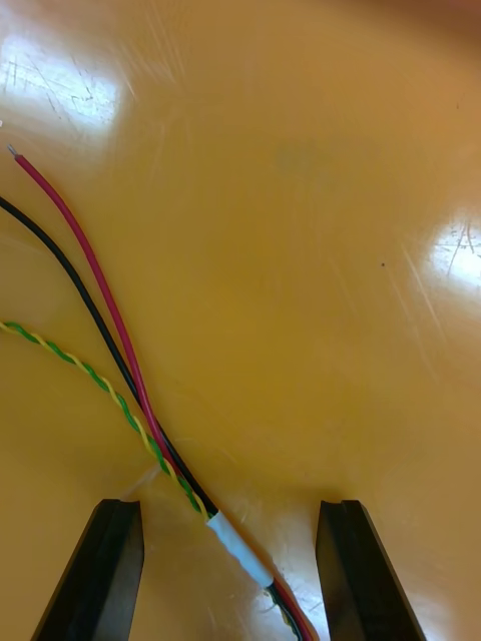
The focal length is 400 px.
<question>What's the distance to the spot at pixel (55, 431) from the camera position (centimetres)? Round it.</question>
<answer>11cm</answer>
<question>What's the z-distance of the spot at pixel (379, 410) from the camera (centimetres)? Round it.</question>
<answer>10cm</answer>
<question>what is distance of the spot at pixel (391, 485) to the camera
Answer in centimetres. Round it.</question>
<answer>10cm</answer>
<question>Give me the depth of the spot at pixel (238, 217). Answer in centimetres. Round it.</question>
<answer>9cm</answer>
<question>Measure how far the spot at pixel (379, 410) and the spot at pixel (263, 511) are from each other. Answer in centimetres. Round it.</question>
<answer>4cm</answer>
<question>What distance separates the spot at pixel (55, 431) from the spot at pixel (238, 217) (centimetres)? Round it.</question>
<answer>7cm</answer>
